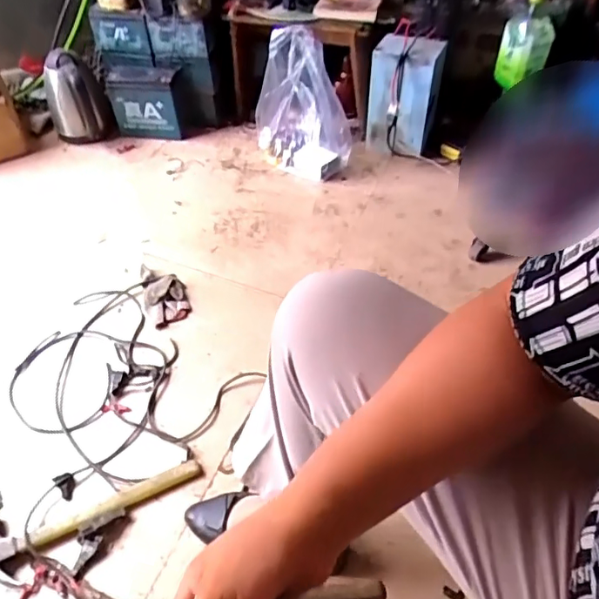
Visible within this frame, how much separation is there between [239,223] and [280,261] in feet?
0.541

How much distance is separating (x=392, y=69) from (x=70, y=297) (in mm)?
932

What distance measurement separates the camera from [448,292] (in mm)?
1068

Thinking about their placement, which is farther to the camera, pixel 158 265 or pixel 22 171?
pixel 22 171

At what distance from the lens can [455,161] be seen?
4.704 feet

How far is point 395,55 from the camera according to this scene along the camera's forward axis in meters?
1.332

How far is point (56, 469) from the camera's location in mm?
864

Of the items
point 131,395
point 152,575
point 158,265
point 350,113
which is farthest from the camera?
point 350,113

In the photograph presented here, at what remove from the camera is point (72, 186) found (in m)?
1.374

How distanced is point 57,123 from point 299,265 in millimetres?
845

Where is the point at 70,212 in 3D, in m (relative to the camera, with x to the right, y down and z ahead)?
(-0.544, -0.206, 1.277)

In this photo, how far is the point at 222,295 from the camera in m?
1.124

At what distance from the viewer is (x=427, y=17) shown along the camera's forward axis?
1327 millimetres

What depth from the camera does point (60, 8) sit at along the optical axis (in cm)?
144.9

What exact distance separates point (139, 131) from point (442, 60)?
0.841m

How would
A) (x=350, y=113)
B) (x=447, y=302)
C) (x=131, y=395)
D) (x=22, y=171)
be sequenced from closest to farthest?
(x=131, y=395)
(x=447, y=302)
(x=22, y=171)
(x=350, y=113)

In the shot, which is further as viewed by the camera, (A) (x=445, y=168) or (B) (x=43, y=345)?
(A) (x=445, y=168)

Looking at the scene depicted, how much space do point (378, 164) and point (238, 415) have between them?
835 millimetres

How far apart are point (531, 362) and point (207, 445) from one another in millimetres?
651

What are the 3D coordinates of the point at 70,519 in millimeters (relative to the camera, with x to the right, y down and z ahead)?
(-344, 331, 808)

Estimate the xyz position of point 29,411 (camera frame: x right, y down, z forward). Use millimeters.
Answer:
(-473, 196, 939)

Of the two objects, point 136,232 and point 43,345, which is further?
point 136,232

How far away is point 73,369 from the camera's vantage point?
3.302ft
